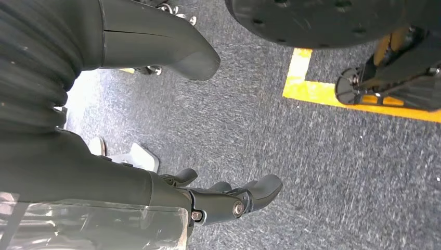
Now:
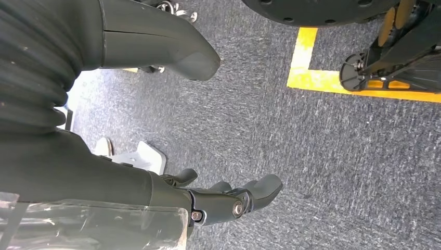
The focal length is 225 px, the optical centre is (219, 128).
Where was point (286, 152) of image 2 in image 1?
[279, 162]
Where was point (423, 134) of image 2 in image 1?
[415, 151]
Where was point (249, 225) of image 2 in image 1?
[240, 234]
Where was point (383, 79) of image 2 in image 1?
[378, 95]
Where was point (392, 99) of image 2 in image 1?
[386, 115]
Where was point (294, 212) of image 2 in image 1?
[285, 223]
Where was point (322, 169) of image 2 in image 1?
[314, 181]
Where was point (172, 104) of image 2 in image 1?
[167, 108]
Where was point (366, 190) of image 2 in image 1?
[358, 205]
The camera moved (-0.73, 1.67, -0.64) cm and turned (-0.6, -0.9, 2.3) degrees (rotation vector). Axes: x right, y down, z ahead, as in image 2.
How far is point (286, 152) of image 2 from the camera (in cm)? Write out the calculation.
Same point in image 1: (279, 162)
Lens distortion: small
Corrected for the turn = (279, 162) rotated by (0.6, 0.9, -2.3) degrees = (284, 157)
Parallax in y = 157 - 152 = 5 px, too small to triangulate
Depth ≈ 71.8 cm
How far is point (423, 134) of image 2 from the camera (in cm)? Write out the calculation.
Same point in image 1: (415, 151)
Lens distortion: small
Corrected for the turn = (415, 151) rotated by (0.6, 0.9, -2.3) degrees = (422, 141)
Parallax in y = 141 - 134 = 7 px, too small to triangulate
Depth ≈ 49.5 cm
